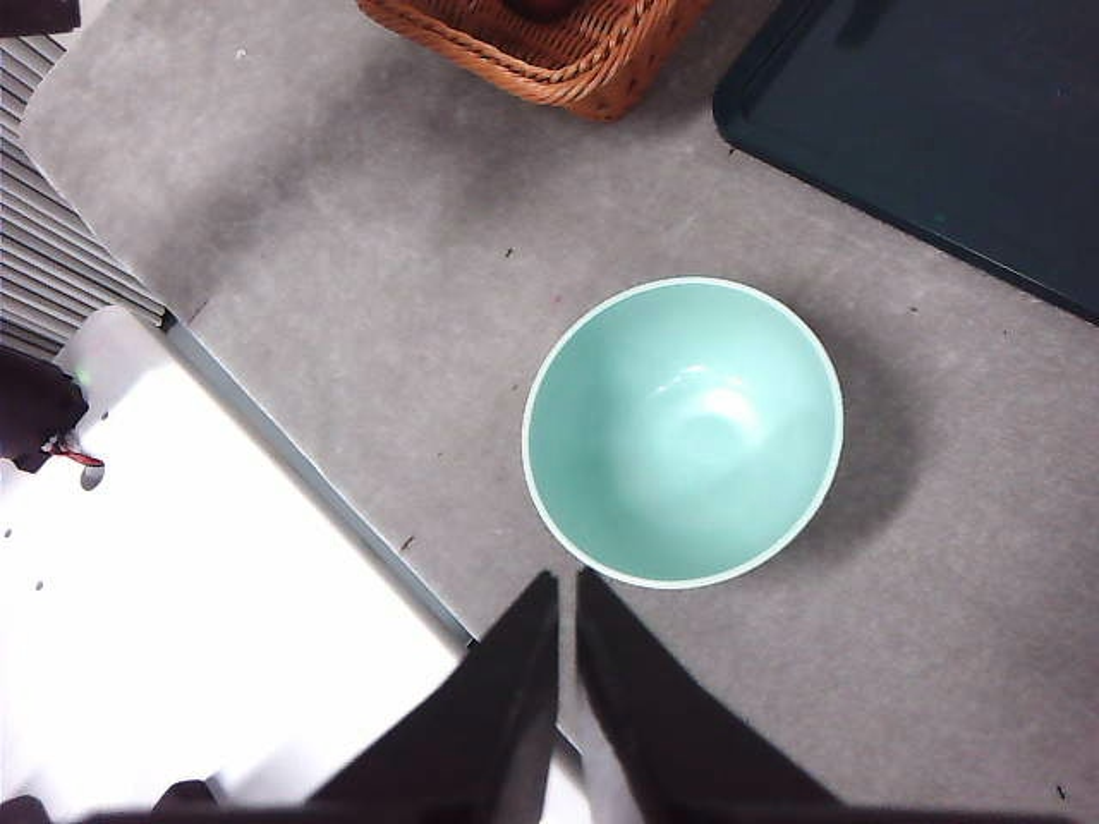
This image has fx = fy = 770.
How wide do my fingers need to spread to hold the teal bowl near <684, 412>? 0.113 m
